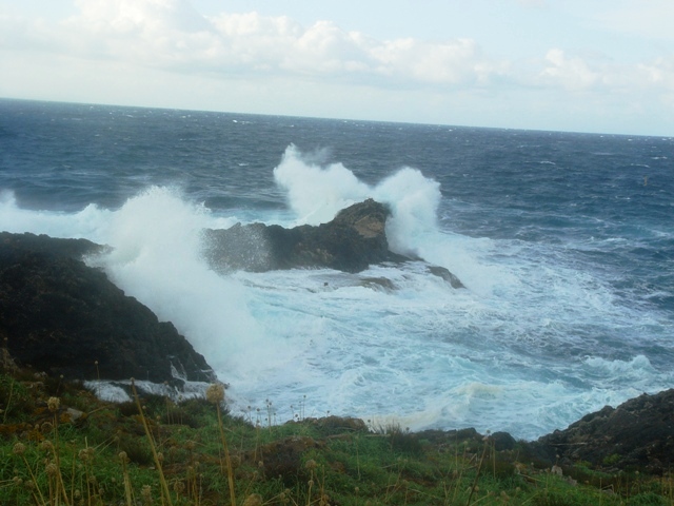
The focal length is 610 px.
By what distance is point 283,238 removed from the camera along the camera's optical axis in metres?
20.8

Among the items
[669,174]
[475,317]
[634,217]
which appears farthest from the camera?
[669,174]

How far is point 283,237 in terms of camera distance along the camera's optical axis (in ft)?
68.4

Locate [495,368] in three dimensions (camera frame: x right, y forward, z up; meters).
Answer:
(3.59, 13.92, -2.61)

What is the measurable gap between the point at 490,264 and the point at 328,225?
6845 mm

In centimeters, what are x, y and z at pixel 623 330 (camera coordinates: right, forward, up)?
(831, 1781, -224)

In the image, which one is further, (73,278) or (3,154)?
(3,154)

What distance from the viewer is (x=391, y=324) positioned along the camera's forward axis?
1602 centimetres

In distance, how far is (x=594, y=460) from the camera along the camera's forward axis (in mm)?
9344

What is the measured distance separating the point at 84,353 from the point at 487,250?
20084 mm

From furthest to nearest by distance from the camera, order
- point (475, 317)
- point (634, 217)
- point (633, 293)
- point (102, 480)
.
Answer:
point (634, 217) > point (633, 293) > point (475, 317) > point (102, 480)

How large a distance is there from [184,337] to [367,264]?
33.7 feet

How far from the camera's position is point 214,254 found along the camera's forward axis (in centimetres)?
1928

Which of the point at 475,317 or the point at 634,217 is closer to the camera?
the point at 475,317

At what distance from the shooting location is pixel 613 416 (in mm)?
10273

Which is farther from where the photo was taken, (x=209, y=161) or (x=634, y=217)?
(x=209, y=161)

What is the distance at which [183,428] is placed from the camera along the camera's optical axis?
693 cm

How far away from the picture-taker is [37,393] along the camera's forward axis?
7.29 m

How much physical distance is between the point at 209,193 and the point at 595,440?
1206 inches

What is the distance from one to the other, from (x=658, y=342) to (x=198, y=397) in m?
13.3

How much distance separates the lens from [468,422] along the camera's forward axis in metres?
11.2

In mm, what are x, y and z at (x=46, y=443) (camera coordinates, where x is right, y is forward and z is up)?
(-1225, 2596, -803)

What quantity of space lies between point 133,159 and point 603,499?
49904 mm
